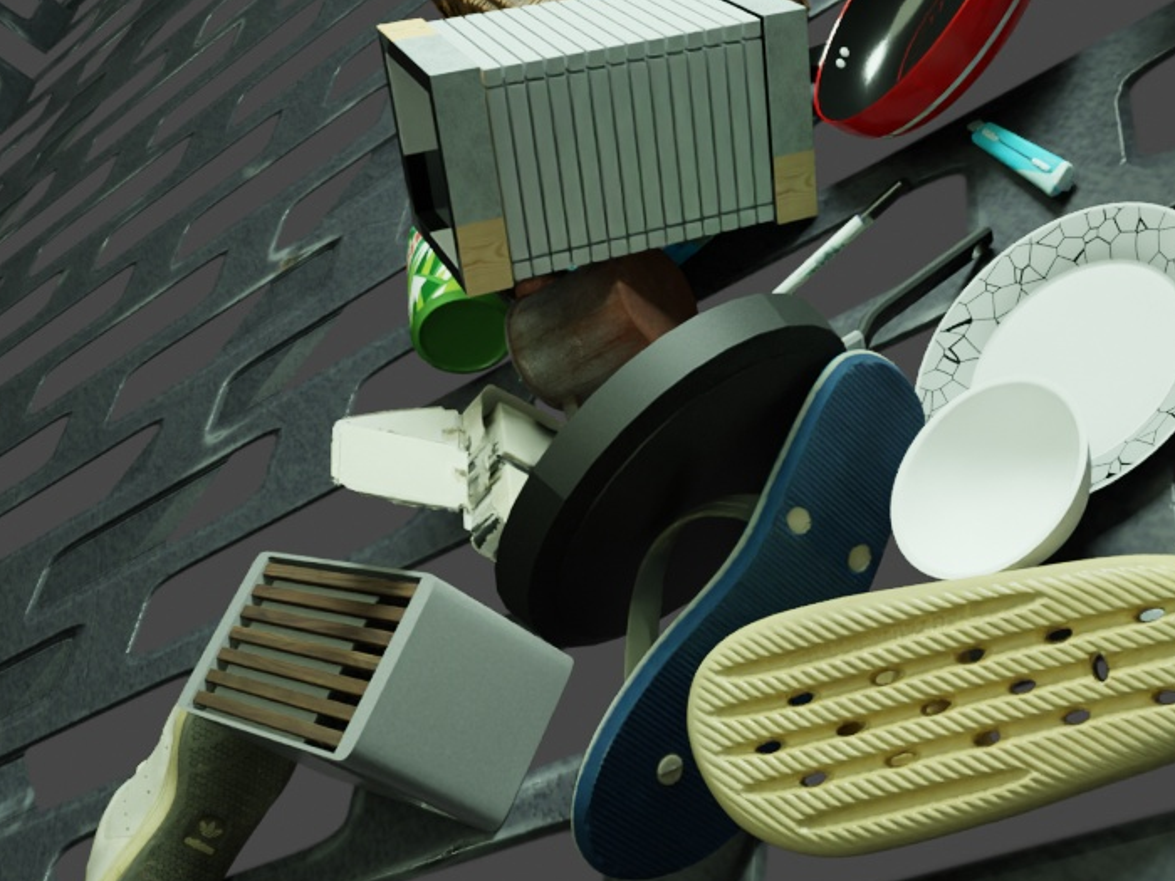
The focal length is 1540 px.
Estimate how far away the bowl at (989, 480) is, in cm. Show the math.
Opposite edges: (894, 480), (1090, 480)
Real size across the view ≈ 9.5 cm
Size in pixels = 1090 − 894 = 196 px
Distance from the camera = focal length × real size / size in pixels = 1540 × 9.5 / 196 = 74.6 cm
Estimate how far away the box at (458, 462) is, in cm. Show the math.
Opposite edges: (336, 422), (512, 508)
Real size across the view ≈ 12.5 cm
Size in pixels = √((512 − 336)² + (508 − 422)²) = 196 px
Distance from the camera = focal length × real size / size in pixels = 1540 × 12.5 / 196 = 98.2 cm
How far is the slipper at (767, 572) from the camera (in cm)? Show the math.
Opposite edges: (887, 358), (607, 878)
Real size across the view ≈ 30.4 cm
Size in pixels = √((887 − 607)² + (878 − 358)²) = 591 px
Distance from the camera = focal length × real size / size in pixels = 1540 × 30.4 / 591 = 79.2 cm
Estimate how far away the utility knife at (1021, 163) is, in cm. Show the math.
Opposite edges: (968, 125), (1073, 188)
Real size across the view ≈ 7.4 cm
Size in pixels = √((1073 − 968)² + (188 − 125)²) = 122 px
Distance from the camera = focal length × real size / size in pixels = 1540 × 7.4 / 122 = 93.4 cm
